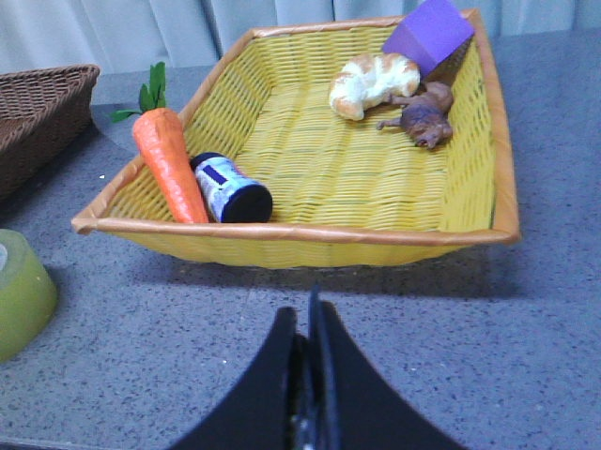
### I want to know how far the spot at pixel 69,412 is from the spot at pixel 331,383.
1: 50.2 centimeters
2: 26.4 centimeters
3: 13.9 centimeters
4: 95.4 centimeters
2

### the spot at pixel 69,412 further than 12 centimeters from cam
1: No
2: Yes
2

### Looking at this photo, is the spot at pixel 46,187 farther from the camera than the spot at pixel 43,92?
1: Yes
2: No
2

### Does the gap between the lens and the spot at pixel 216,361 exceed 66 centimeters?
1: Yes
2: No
2

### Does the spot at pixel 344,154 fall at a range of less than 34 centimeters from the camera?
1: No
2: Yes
1

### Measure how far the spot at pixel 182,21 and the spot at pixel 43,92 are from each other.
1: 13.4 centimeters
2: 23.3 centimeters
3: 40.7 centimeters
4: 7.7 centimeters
2

